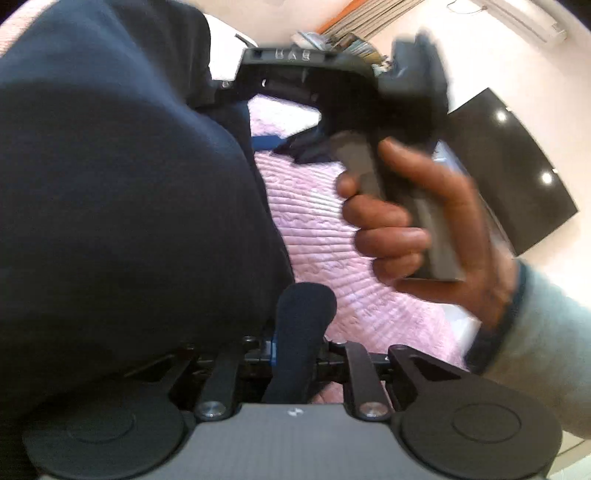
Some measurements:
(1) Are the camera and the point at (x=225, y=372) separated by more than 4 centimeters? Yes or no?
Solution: yes
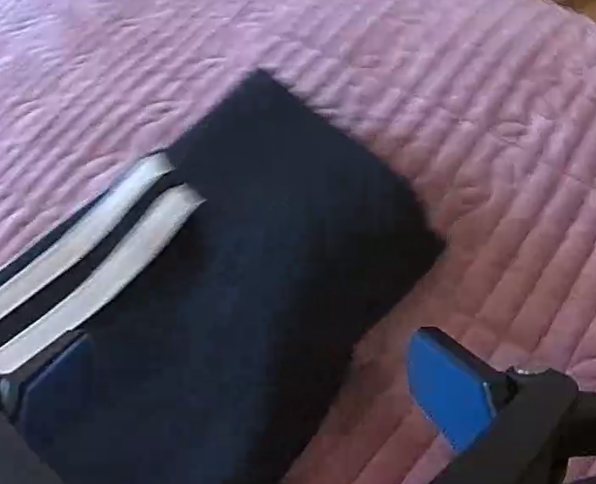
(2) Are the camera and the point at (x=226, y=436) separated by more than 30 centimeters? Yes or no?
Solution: no
